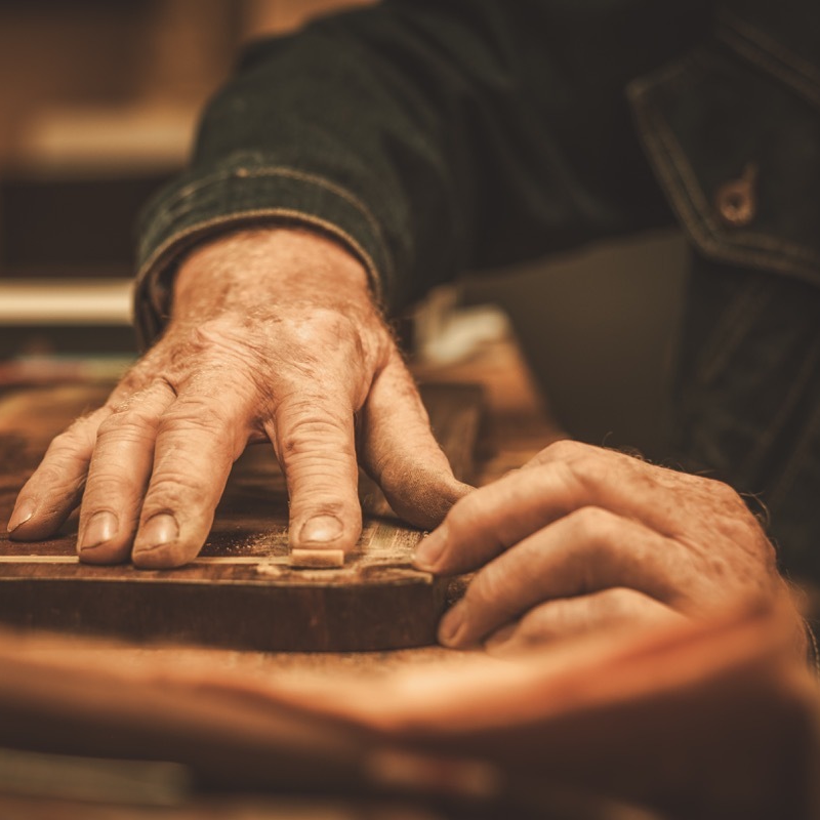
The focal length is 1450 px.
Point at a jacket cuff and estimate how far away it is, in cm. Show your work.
Location: (237, 211)
Edge pixels: (138, 248), (365, 204)
Size in the image = sqrt((365 - 138)^2 + (248 - 204)^2) = 231 px
Real size: about 9.4 cm
Distance = focal length * real size / size in the image = 1450 * 9.4 / 231 = 59.0 cm
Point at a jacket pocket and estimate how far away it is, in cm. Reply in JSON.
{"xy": [746, 164], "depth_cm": 68.9}
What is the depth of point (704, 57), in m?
0.693
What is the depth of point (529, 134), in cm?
73.1
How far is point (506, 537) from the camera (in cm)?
43.3
